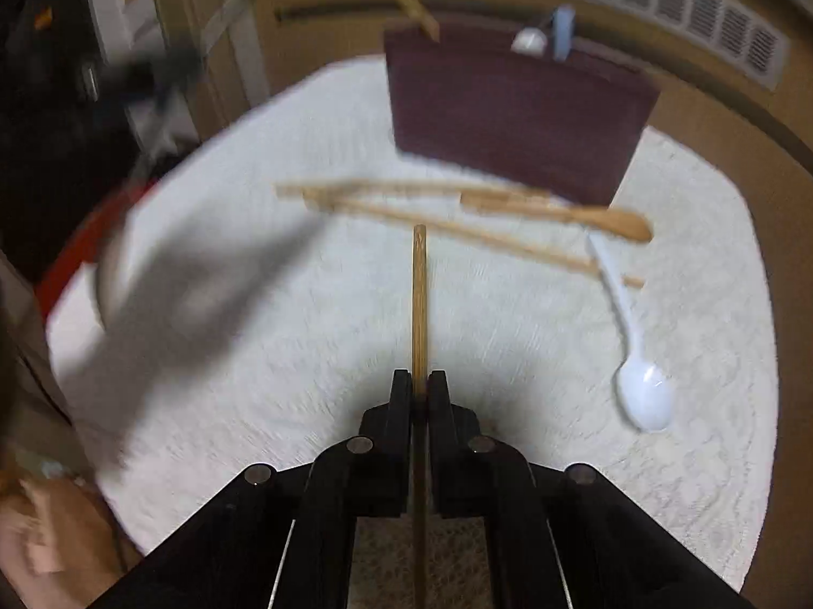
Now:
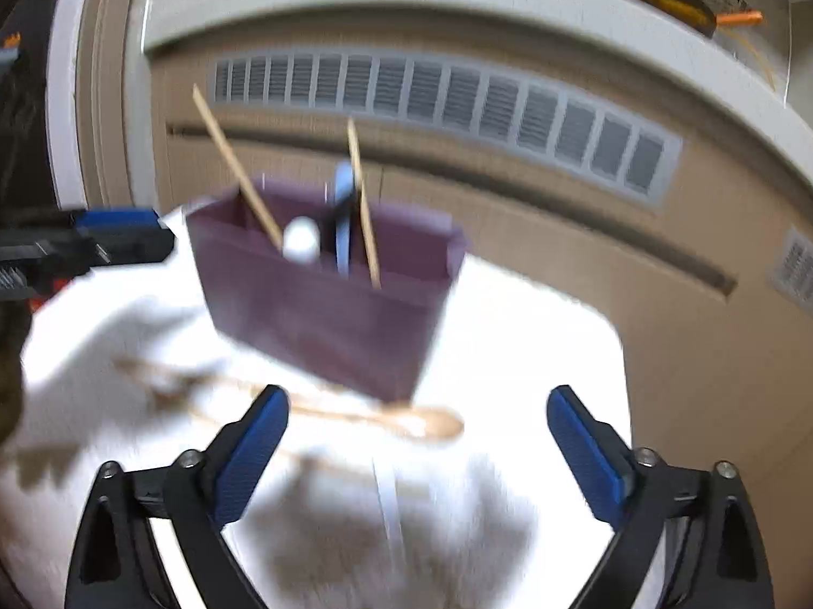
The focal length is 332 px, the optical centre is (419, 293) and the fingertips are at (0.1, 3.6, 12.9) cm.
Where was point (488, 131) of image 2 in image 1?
[630, 2]
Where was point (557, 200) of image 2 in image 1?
[691, 68]
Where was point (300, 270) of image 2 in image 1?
[527, 62]
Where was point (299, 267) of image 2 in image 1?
[526, 59]
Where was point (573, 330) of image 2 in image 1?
[712, 185]
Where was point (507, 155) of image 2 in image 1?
[648, 24]
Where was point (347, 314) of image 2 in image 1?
[567, 104]
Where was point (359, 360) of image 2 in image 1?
[569, 154]
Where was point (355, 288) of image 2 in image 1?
[582, 74]
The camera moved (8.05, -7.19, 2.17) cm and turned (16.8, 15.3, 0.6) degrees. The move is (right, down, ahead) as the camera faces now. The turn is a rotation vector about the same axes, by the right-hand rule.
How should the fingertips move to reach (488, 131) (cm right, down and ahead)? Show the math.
Match in image 1: (630, 2)
Lens distortion: too large to triangulate
Depth ~ 28.8 cm
Right of the camera ~ 6.7 cm
Down from the camera ~ -15.6 cm
From the fingertips = (right, down, depth) - fingertips = (6.7, -15.6, 28.8) - (0.1, 3.6, 12.9) = (6.6, -19.2, 15.9) cm
Between the fingers? no
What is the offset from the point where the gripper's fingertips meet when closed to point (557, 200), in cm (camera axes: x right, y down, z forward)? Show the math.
Match in image 1: (691, 68)
Lens distortion: too large to triangulate
Depth ~ 30.5 cm
Right of the camera ~ 14.0 cm
Down from the camera ~ -9.4 cm
From the fingertips = (right, down, depth) - fingertips = (14.0, -9.4, 30.5) - (0.1, 3.6, 12.9) = (13.9, -13.0, 17.6) cm
Between the fingers? no
